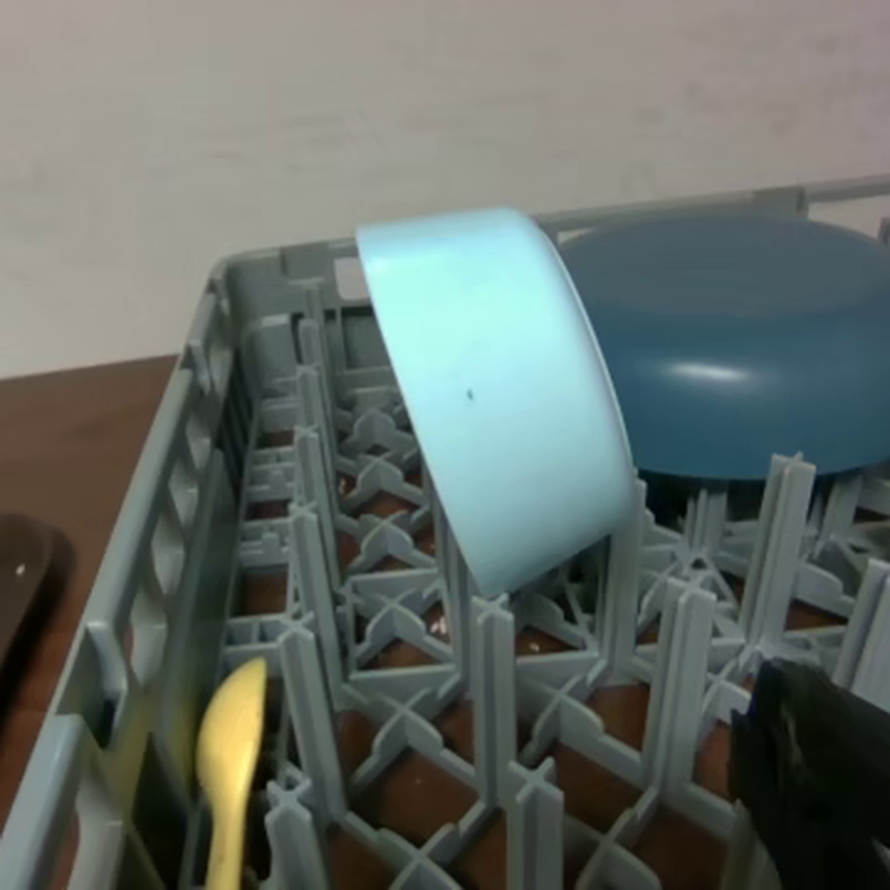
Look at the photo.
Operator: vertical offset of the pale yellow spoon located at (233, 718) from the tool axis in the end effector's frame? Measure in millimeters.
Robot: 117 millimeters down.
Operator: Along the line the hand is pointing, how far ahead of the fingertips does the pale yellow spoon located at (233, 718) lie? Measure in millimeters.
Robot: 125 millimeters.
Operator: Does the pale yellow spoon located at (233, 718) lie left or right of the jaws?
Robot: Left.
